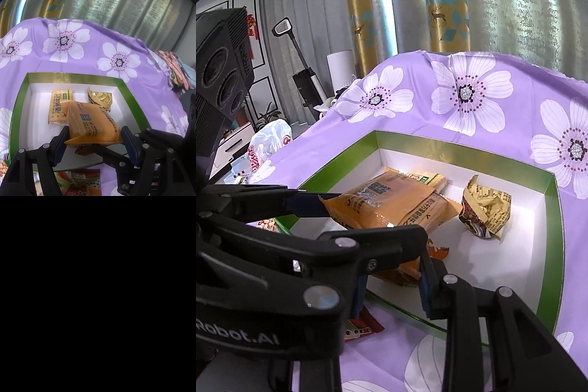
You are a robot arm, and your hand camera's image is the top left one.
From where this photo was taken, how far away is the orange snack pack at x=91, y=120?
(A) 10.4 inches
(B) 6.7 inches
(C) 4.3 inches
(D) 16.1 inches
C
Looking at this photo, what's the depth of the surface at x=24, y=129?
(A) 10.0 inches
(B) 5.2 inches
B
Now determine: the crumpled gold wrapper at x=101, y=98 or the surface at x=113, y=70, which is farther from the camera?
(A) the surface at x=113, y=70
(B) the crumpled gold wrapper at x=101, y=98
A
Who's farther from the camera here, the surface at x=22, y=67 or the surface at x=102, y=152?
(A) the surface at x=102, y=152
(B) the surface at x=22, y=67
B
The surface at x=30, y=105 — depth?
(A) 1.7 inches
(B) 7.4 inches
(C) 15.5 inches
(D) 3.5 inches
B
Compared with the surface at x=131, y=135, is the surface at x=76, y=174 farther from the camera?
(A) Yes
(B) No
A
